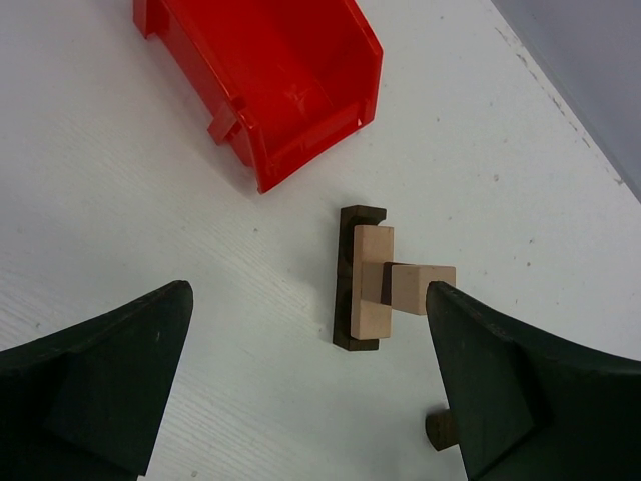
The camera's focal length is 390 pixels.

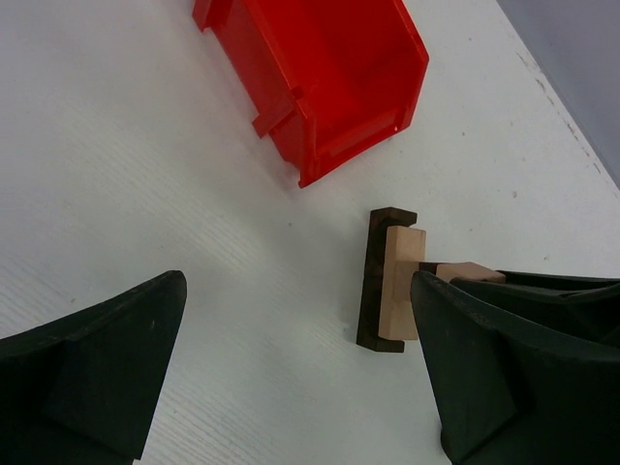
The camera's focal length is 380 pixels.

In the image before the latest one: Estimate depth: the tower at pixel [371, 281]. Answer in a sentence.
The tower at pixel [371, 281] sits about 29.8 cm away.

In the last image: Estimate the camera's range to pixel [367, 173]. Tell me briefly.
34.5 cm.

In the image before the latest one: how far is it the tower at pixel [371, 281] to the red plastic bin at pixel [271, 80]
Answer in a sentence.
The distance is about 18.6 cm.

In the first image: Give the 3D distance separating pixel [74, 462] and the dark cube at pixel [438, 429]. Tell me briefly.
Approximately 37.0 cm.

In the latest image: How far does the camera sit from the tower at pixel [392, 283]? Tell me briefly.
30.0 cm from the camera.

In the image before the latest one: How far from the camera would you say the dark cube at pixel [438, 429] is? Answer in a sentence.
It's about 38.5 cm away.

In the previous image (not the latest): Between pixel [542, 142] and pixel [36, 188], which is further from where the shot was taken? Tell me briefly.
Pixel [542, 142], by depth.

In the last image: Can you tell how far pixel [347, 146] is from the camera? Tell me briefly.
29.6 cm from the camera.

